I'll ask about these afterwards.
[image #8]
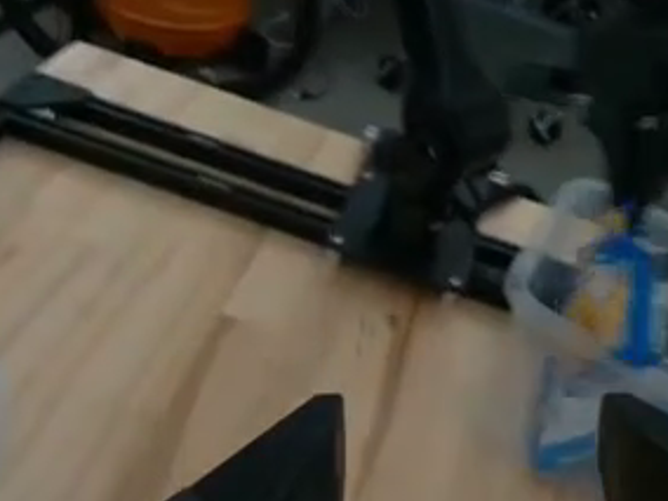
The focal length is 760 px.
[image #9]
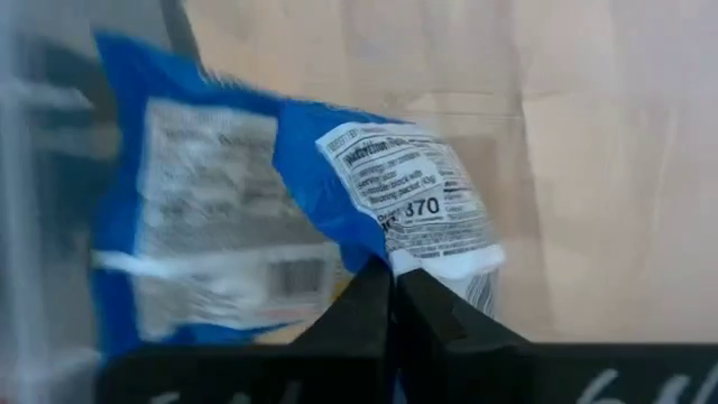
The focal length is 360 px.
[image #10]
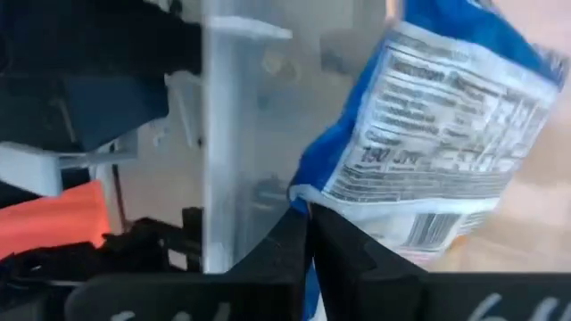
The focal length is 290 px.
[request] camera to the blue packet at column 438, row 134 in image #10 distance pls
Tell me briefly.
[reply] Maybe 106 millimeters.
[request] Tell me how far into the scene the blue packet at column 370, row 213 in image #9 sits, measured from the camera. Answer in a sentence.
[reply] The depth is 102 millimeters.
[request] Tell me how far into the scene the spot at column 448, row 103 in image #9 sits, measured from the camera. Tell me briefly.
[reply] 206 millimeters from the camera.
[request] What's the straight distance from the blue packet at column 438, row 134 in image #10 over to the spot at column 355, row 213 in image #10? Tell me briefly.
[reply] Around 43 millimeters.
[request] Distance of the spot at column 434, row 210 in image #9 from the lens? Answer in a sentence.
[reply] It's roughly 108 millimeters from the lens.
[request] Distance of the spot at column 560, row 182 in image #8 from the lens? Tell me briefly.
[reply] About 2503 millimeters.
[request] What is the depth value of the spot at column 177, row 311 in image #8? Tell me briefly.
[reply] Roughly 590 millimeters.
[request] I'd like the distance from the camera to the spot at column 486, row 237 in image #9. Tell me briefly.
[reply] Somewhere near 120 millimeters.
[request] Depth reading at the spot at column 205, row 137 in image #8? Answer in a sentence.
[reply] That's 738 millimeters.
